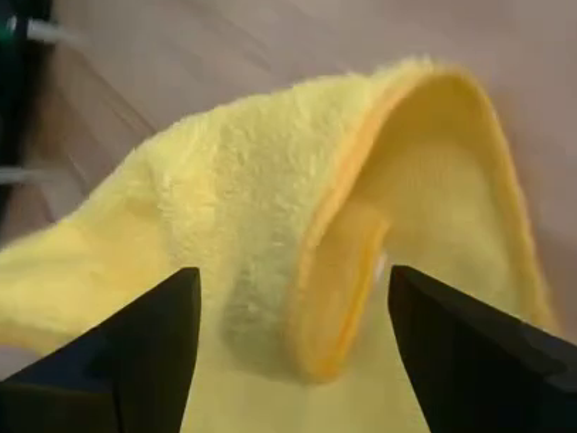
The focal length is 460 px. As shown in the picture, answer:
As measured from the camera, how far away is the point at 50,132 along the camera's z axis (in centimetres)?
28.5

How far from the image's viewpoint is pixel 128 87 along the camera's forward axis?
0.729 ft

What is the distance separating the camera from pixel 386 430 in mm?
134

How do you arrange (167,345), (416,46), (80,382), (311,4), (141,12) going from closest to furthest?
(80,382), (167,345), (416,46), (311,4), (141,12)

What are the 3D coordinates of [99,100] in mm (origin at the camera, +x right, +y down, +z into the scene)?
(-102, -63, 241)

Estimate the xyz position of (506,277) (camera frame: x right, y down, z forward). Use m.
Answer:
(0.052, 0.015, 0.114)

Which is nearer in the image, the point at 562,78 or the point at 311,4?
the point at 562,78

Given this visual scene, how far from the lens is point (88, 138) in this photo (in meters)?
0.251

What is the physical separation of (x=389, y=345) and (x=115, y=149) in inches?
6.72

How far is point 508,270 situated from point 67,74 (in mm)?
260

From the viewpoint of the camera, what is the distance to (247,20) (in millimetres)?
167

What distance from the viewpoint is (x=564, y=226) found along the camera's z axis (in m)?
0.107

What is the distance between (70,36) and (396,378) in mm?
255

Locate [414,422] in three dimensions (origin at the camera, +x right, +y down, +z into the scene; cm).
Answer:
(3.4, 5.6, 12.9)

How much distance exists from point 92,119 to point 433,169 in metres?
0.198

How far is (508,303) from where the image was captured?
113 millimetres

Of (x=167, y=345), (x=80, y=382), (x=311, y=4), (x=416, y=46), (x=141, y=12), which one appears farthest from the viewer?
(x=141, y=12)

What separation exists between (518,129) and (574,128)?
1.1 cm

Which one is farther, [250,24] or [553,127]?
[250,24]

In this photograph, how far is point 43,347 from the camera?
160 mm

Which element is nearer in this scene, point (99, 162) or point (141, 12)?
point (141, 12)

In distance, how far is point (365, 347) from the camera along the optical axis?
13.8 centimetres

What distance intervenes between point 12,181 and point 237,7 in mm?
240
